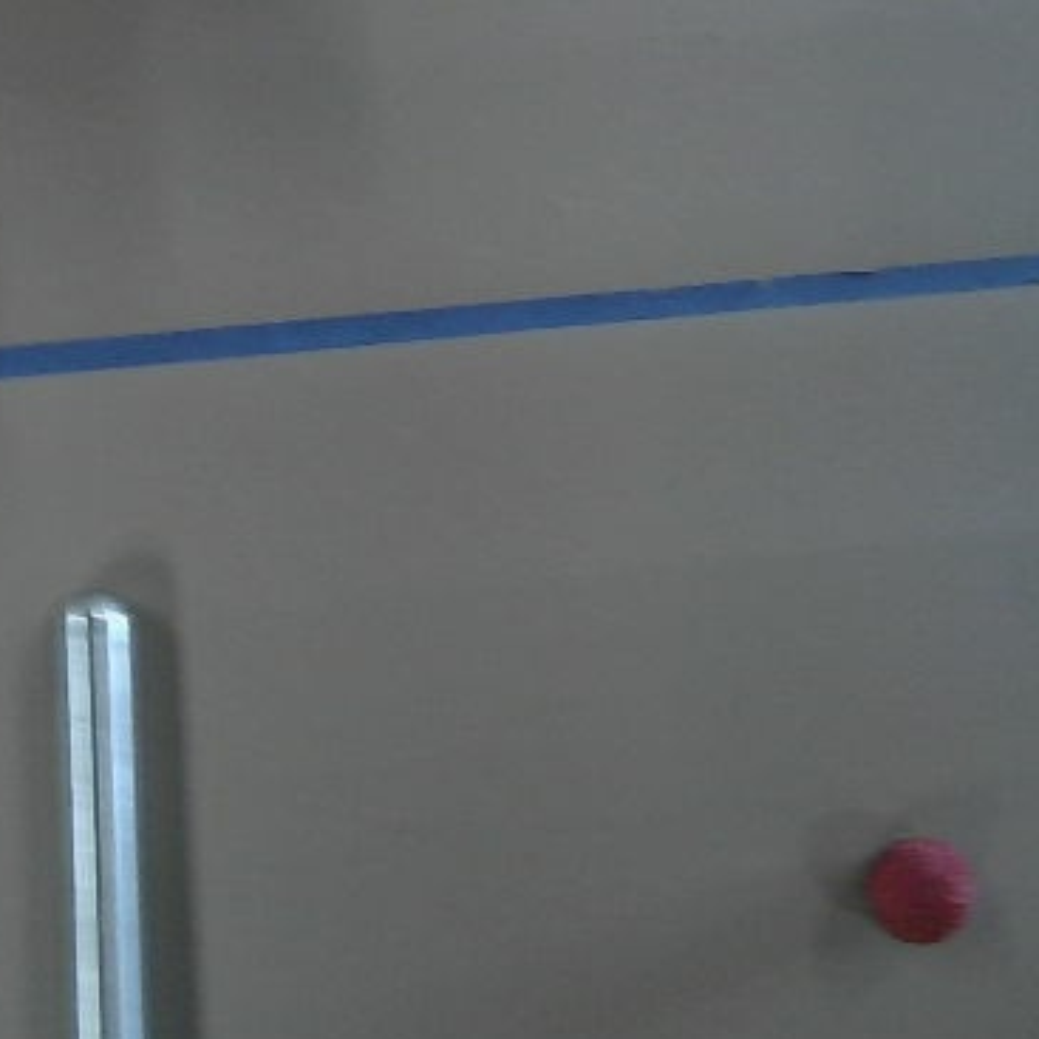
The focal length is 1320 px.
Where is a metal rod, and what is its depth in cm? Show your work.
Position in the image: (100, 737)
Edge pixels: (73, 896), (140, 893)
Apparent size = sqrt((140 - 73)**2 + (896 - 893)**2) = 67 px
Physical size ~ 2.0 cm
Depth = focal length * physical size / apparent size = 1320 * 2.0 / 67 = 39.4 cm
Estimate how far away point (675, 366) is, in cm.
40.3
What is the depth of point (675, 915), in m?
0.400
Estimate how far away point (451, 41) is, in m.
0.402
